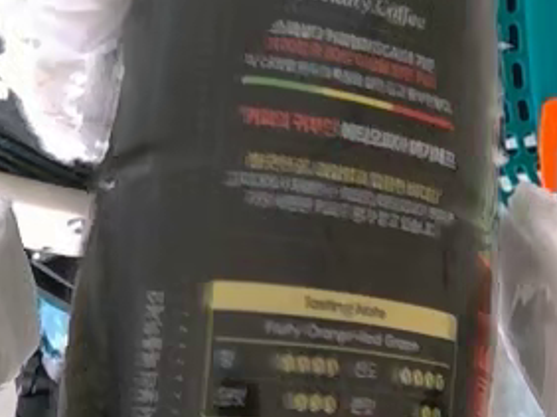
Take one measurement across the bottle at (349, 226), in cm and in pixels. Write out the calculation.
Actual size ≈ 5.0 cm
Opposite edges: (93, 204), (488, 238)
Size in the image = √((488 − 93)² + (238 − 204)²) = 396 px
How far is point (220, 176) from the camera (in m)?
0.088
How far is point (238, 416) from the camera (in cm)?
8.4
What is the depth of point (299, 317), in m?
0.086
